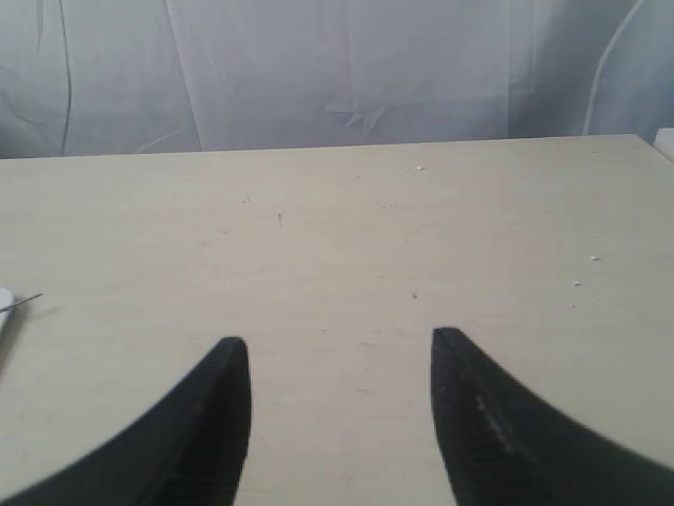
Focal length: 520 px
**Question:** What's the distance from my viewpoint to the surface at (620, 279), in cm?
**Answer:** 42

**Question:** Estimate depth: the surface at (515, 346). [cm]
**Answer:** 37

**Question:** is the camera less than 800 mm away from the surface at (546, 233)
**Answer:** yep

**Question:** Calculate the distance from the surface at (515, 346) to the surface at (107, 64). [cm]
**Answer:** 75

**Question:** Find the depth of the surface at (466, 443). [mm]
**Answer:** 95

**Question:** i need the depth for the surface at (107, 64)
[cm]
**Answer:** 83

